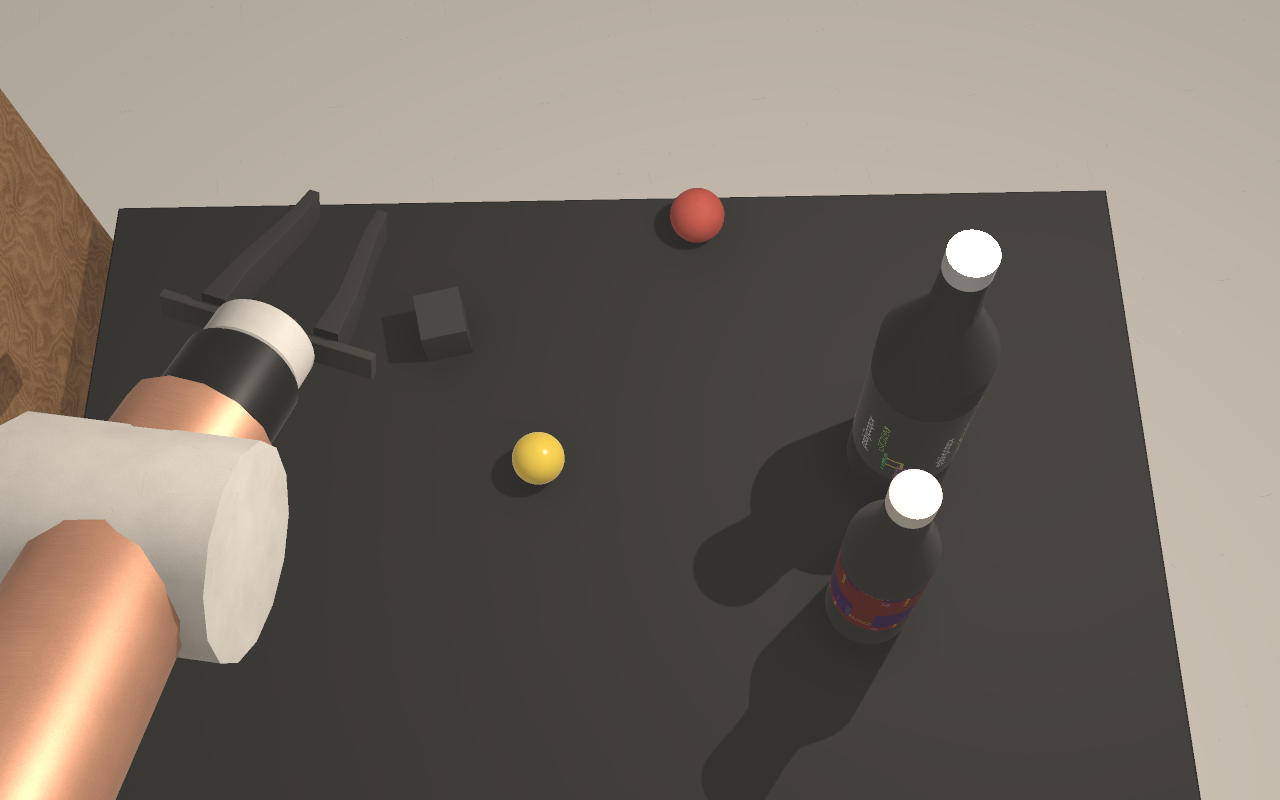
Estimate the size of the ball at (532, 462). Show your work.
Real span ≈ 3.8 cm
Endpoints: (519, 476), (556, 439)
Span in the image = √((556 - 519)² + (476 - 439)²) = 52 px
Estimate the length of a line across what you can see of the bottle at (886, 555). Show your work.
Real span ≈ 5.7 cm
Endpoints: (844, 538), (932, 573)
Span in the image = √((932 - 844)² + (573 - 538)²) = 95 px
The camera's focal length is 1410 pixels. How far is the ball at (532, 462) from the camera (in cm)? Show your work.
Depth = focal length × real span / span in the image = 1410 × 3.8 / 52 = 103.0 cm
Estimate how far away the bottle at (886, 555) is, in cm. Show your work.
Depth = focal length × real span / span in the image = 1410 × 5.7 / 95 = 84.6 cm
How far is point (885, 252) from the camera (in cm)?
111.9
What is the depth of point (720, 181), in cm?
221.6
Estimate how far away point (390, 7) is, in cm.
237.0
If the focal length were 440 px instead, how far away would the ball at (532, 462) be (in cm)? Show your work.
Depth = focal length × real span / span in the image = 440 × 3.8 / 52 = 32.2 cm
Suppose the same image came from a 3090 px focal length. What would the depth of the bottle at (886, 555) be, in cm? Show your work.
Depth = focal length × real span / span in the image = 3090 × 5.7 / 95 = 185.4 cm
